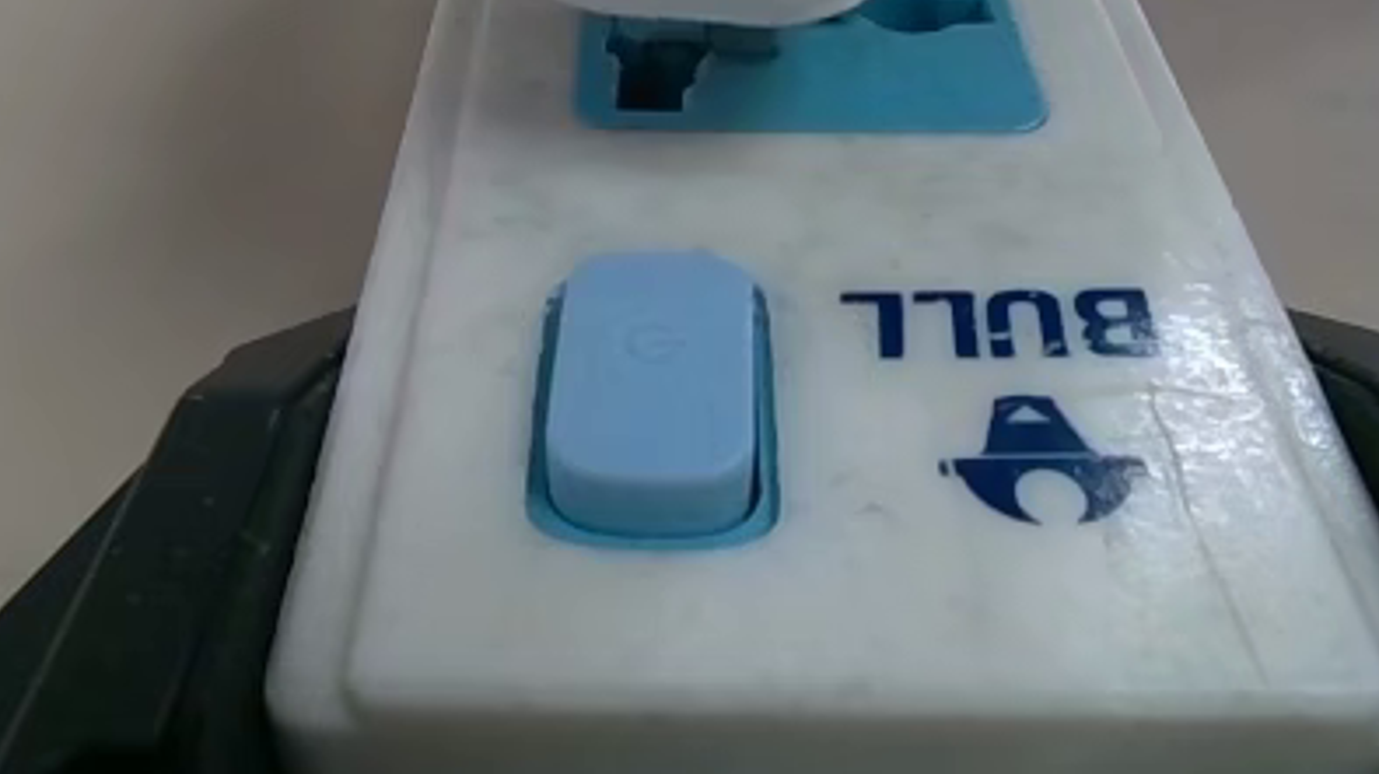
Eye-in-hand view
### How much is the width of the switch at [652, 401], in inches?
0.5 in

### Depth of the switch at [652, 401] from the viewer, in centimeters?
7.3 cm

